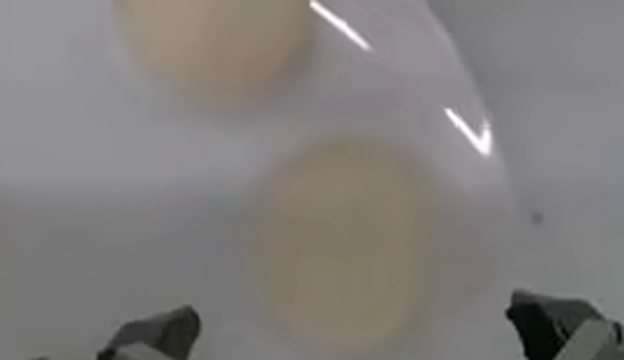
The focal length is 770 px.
| foreground pick, the point at x=551, y=132 vs the point at x=28, y=342 | the point at x=28, y=342 |
| d(the point at x=551, y=132, the plate at x=68, y=201) | 21 cm |
| line length the point at x=197, y=45 to the point at x=246, y=294 | 10 cm |
| the point at x=31, y=107 to the point at x=28, y=342 dist | 9 cm |
| the plate at x=68, y=201 depth from viewpoint | 29 cm |
| the point at x=31, y=107 depth | 29 cm |
| distance between the point at x=19, y=109 and the point at x=294, y=245 | 12 cm |
